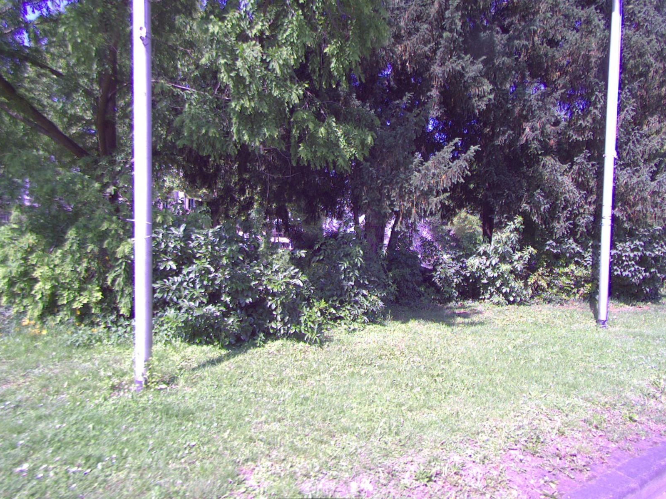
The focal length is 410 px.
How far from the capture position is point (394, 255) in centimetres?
1057

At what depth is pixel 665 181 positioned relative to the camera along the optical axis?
373 inches

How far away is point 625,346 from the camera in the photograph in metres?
5.56

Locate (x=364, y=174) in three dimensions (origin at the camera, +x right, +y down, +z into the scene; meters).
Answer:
(0.47, -1.08, 6.10)

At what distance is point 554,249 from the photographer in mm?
10004

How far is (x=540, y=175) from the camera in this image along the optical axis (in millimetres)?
9437

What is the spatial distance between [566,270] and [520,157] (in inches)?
113

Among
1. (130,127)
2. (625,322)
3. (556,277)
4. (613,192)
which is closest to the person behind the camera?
(130,127)

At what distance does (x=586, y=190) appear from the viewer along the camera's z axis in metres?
9.84

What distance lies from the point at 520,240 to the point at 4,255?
1105cm

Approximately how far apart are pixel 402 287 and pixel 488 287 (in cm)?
207

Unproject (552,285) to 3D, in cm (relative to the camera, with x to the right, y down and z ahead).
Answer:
(518, 81, 982)

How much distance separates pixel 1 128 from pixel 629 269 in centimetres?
1658

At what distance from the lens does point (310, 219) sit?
1209cm

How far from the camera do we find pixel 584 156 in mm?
10375

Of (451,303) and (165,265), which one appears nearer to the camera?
(165,265)

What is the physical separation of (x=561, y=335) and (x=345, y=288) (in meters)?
3.31

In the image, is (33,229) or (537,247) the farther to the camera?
(537,247)

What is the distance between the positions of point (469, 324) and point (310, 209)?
20.5 feet

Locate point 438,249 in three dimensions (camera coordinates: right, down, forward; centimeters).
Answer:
(274, 1, 1075)

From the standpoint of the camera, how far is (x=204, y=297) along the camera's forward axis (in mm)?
5077

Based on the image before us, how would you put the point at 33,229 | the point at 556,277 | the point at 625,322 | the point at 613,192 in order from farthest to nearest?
the point at 556,277
the point at 613,192
the point at 625,322
the point at 33,229

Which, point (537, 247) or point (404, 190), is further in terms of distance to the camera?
point (537, 247)
